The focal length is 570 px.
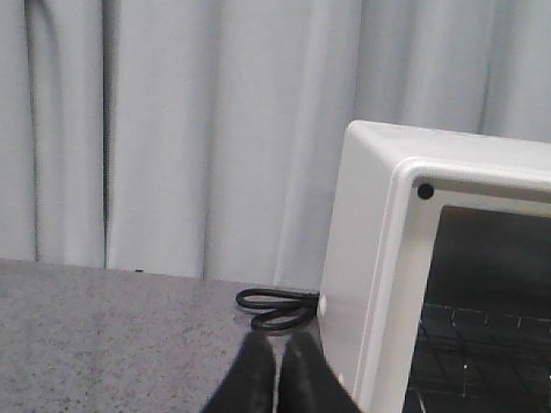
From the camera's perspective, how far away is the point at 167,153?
0.614 metres

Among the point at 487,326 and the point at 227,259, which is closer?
the point at 487,326

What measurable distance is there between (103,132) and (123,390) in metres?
0.298

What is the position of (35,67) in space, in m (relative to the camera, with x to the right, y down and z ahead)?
(-0.250, -0.144, 0.605)

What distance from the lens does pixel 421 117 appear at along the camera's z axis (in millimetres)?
606

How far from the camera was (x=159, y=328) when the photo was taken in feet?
1.701

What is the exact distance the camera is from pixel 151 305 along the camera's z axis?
56.3 cm

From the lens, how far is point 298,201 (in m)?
0.608

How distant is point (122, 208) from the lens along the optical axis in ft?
2.058

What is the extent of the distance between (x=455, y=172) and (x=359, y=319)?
0.326 feet

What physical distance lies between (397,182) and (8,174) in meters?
0.488

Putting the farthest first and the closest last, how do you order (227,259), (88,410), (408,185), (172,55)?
(227,259)
(172,55)
(88,410)
(408,185)

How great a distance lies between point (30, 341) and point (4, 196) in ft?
0.700

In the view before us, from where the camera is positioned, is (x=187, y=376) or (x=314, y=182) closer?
(x=187, y=376)

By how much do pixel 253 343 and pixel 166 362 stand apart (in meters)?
0.385

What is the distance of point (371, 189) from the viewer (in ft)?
1.056

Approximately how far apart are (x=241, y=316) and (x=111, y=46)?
0.306m

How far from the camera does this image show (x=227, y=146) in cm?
62.5

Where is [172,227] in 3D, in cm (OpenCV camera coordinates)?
(-11.4, 2.4, 63.4)

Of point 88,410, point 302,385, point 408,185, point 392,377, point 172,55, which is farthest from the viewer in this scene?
point 172,55

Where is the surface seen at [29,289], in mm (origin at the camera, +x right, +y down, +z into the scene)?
(-241, 81, 566)

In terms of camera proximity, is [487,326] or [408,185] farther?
[487,326]

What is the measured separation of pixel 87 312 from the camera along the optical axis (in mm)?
534
